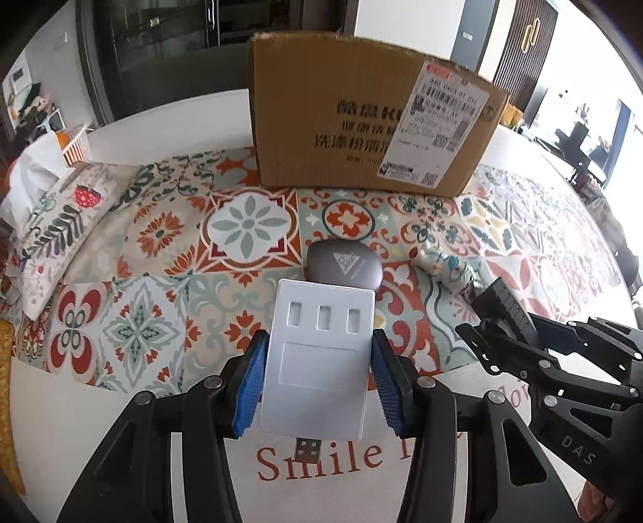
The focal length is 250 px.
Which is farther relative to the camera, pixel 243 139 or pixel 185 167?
pixel 243 139

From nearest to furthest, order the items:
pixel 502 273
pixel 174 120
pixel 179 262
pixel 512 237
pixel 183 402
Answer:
pixel 183 402 → pixel 179 262 → pixel 502 273 → pixel 512 237 → pixel 174 120

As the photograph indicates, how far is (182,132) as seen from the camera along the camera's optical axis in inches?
12.49

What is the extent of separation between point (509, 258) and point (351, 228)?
0.640 ft

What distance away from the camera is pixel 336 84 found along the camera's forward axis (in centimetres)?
14.8

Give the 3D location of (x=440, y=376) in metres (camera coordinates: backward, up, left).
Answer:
(-0.159, -0.078, -0.092)

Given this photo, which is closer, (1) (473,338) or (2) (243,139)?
(1) (473,338)

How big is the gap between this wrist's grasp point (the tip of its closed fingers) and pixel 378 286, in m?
0.063

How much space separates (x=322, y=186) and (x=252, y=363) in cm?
19.9

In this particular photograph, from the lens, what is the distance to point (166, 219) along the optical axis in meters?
0.216

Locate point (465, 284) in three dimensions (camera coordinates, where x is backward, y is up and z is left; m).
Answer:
(-0.182, -0.009, -0.123)

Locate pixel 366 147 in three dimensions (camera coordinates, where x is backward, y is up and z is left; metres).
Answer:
(-0.202, 0.115, -0.043)

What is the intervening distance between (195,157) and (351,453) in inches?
14.16

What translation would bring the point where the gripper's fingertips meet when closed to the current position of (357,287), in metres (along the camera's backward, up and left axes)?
(-0.033, 0.026, -0.026)

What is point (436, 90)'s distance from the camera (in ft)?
0.480

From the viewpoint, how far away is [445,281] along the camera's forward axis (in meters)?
0.189

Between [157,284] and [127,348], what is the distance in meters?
0.062

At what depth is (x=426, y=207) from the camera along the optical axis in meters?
0.251

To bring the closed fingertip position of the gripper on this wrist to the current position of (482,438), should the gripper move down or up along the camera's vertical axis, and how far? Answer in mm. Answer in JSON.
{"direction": "down", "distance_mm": 16}

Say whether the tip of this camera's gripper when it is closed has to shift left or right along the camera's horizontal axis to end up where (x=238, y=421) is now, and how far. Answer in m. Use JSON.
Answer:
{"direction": "left", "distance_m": 0.024}

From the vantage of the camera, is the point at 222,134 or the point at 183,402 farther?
the point at 222,134

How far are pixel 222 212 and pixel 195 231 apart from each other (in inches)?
1.29

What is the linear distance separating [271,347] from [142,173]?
0.319 m

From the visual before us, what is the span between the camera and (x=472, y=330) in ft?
0.401

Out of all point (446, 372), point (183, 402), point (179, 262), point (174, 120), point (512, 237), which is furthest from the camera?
point (174, 120)

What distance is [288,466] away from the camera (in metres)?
0.122

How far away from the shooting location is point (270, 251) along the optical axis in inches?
8.04
